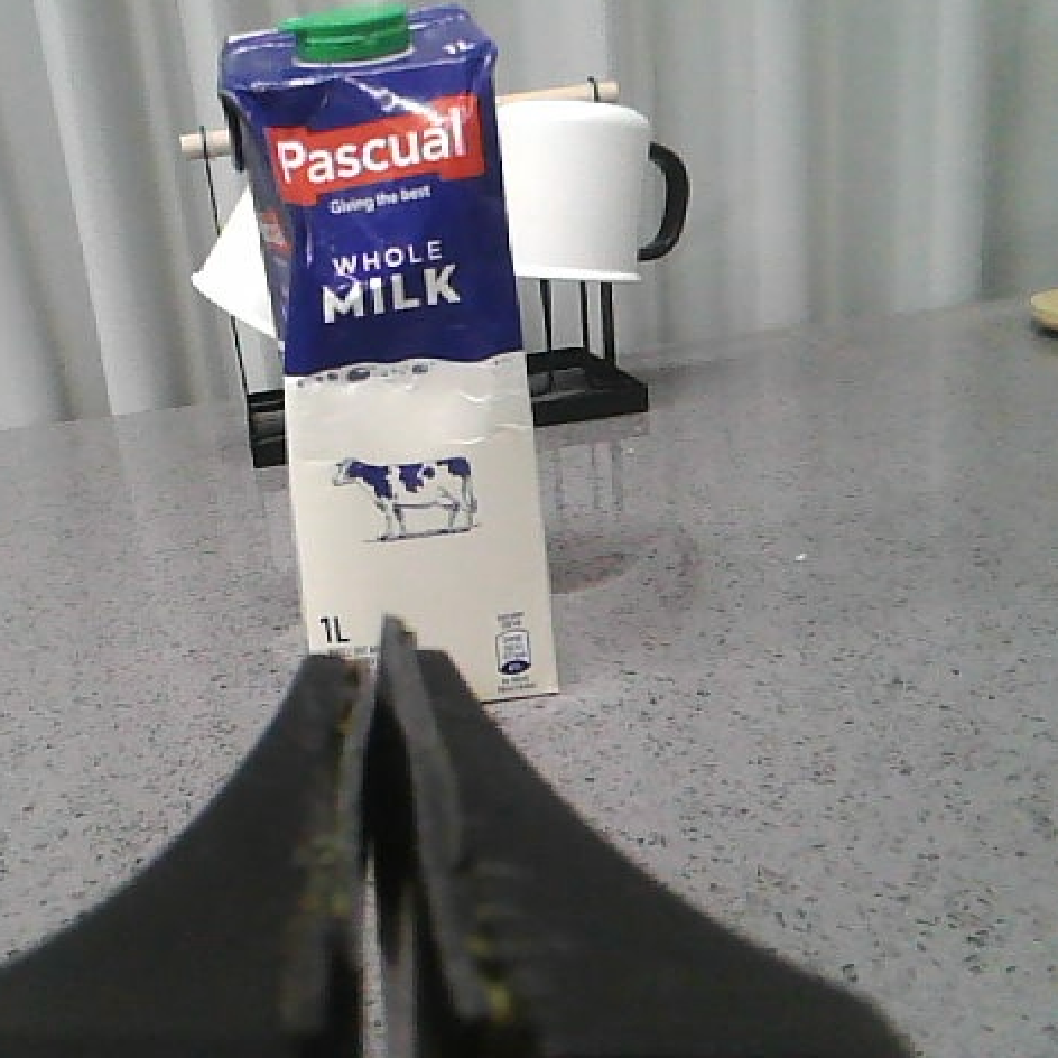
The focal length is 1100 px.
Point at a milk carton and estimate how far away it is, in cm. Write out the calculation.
Position in the image: (362, 106)
Endpoints: (286, 367), (520, 344)
Apparent span = √((520 − 286)² + (367 − 344)²) = 235 px
Physical span ≈ 6.4 cm
Distance = focal length × physical span ÷ apparent span = 1100 × 6.4 ÷ 235 = 30.0 cm
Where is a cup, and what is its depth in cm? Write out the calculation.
Position in the image: (577, 155)
Endpoints: (592, 104), (592, 281)
Apparent span = 281 − 104 = 177 px
Physical span ≈ 8.6 cm
Distance = focal length × physical span ÷ apparent span = 1100 × 8.6 ÷ 177 = 53.4 cm
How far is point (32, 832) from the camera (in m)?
0.30
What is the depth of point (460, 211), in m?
0.29
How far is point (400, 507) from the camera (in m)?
0.31
